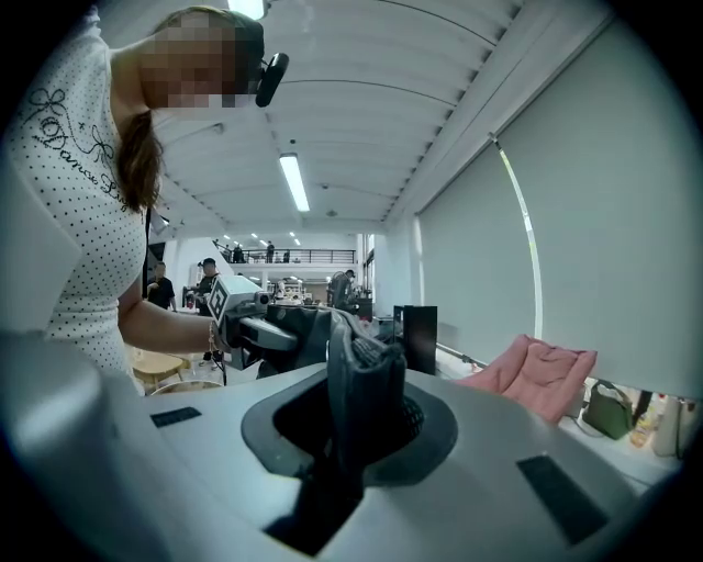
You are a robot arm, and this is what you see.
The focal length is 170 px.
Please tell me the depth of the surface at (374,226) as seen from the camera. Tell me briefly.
Somewhere near 12 feet.
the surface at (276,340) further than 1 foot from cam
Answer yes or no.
no
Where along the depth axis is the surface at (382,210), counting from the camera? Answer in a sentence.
The depth is 10 feet.
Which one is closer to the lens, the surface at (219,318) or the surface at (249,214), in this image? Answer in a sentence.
The closer one is the surface at (219,318).
